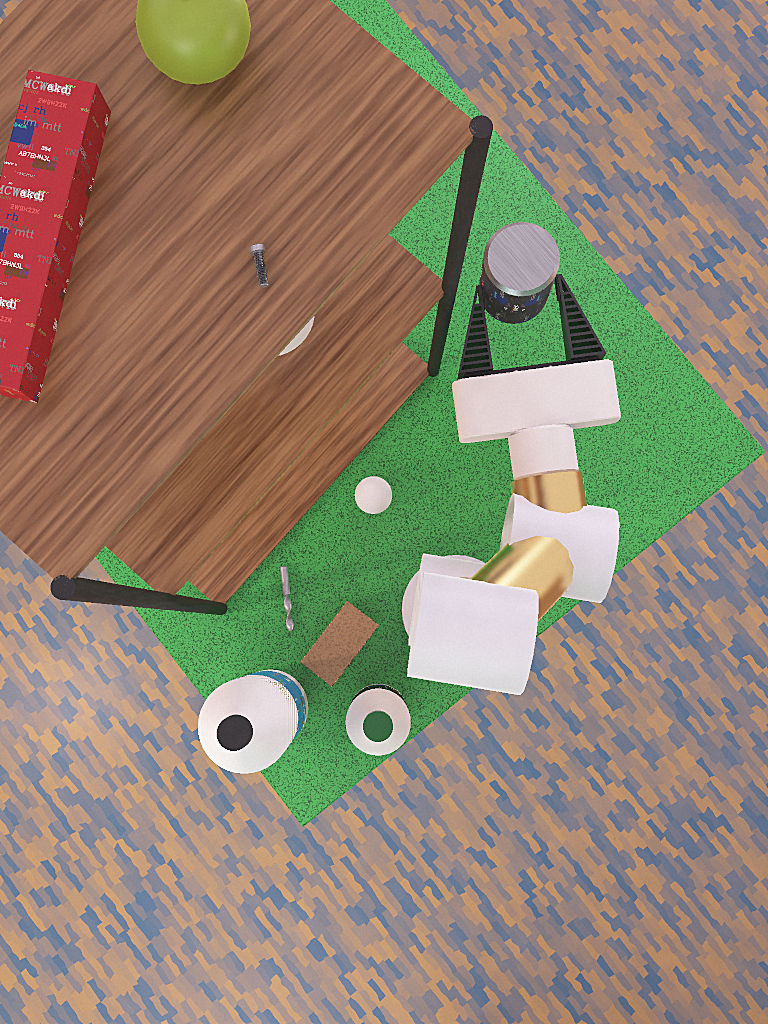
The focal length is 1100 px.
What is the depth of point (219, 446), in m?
0.969
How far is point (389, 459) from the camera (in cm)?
129.4
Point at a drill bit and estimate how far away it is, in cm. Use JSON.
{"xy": [286, 595], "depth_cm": 126.8}
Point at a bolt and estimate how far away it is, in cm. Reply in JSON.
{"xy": [259, 263], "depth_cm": 65.6}
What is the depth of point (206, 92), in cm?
67.5
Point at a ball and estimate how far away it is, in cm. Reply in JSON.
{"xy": [373, 495], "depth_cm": 124.6}
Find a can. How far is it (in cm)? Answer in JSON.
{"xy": [518, 272], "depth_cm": 106.5}
